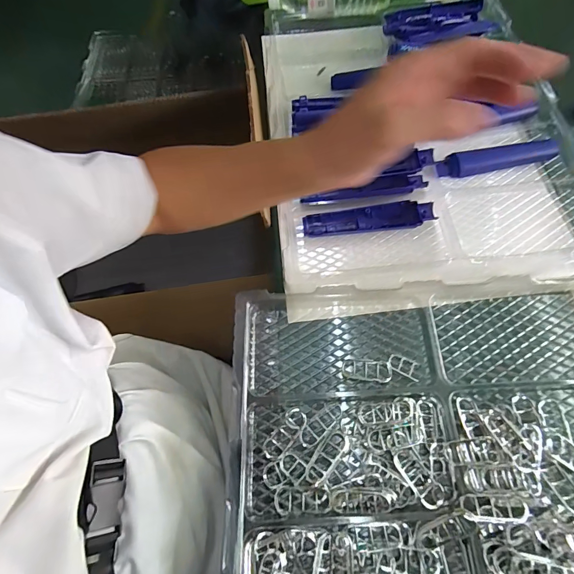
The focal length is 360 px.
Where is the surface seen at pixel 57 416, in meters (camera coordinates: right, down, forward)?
(-0.173, 0.096, 0.291)

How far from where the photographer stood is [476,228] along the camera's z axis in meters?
0.44

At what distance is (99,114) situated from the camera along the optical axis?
587 millimetres

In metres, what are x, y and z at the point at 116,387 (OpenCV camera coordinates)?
(-0.178, 0.104, 0.399)

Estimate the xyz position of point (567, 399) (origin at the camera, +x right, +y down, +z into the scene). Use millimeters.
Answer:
(290, 116, 358)

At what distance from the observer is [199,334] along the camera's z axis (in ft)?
2.25

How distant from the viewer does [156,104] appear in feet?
1.85

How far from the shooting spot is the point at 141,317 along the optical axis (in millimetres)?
674

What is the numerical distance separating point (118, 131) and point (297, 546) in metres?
0.64

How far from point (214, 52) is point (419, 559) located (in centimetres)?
124.0

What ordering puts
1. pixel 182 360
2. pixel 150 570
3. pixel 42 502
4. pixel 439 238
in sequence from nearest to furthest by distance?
pixel 42 502
pixel 150 570
pixel 439 238
pixel 182 360

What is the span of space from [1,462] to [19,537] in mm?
55

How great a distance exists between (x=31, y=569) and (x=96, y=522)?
48mm

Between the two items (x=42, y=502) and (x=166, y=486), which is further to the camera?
(x=166, y=486)

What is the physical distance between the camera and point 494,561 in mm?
301

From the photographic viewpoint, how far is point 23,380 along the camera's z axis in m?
0.27

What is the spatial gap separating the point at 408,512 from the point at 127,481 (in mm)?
249

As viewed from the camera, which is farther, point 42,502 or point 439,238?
point 439,238

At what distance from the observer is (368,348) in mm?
401

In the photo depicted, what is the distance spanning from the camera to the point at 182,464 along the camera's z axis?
384 mm

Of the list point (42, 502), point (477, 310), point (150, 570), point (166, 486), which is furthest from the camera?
point (477, 310)

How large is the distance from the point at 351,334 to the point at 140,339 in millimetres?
295
